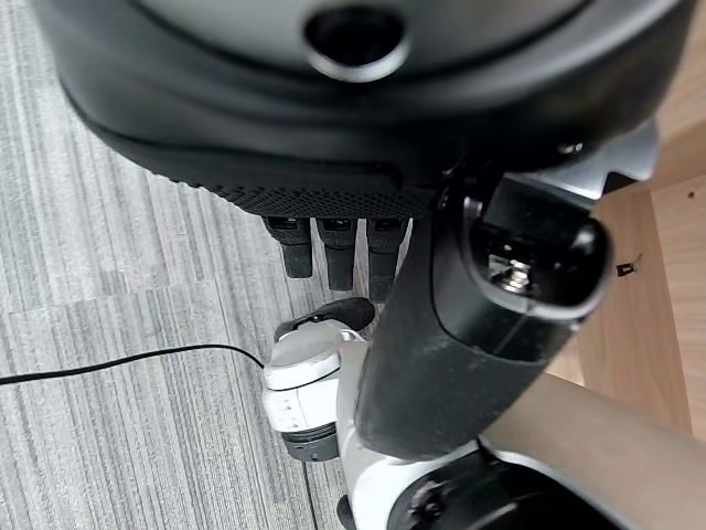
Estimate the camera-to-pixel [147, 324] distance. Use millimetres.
around 590 millimeters
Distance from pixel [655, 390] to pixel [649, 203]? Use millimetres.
around 313 millimeters
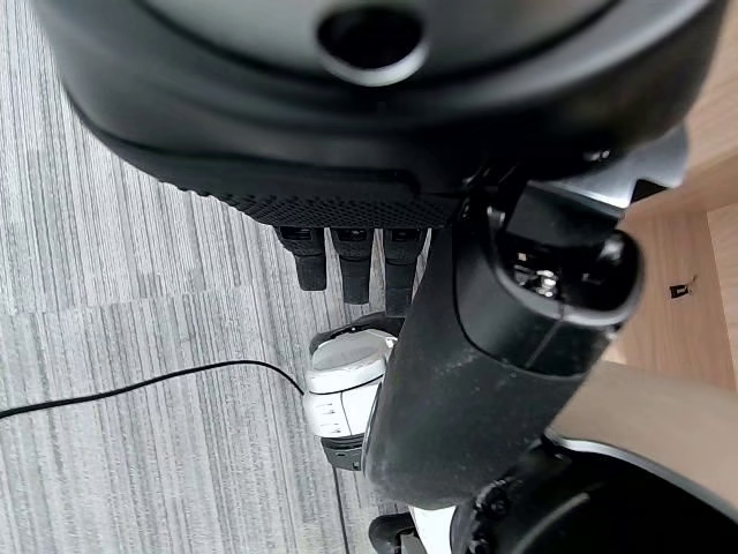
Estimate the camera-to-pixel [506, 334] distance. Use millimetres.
around 70 millimeters
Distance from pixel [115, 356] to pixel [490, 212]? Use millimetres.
around 711 millimeters
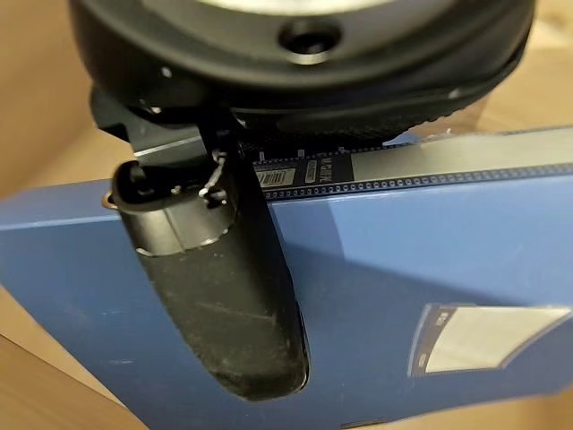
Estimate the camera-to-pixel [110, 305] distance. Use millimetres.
around 113 millimeters
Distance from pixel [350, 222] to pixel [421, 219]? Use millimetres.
around 21 millimeters
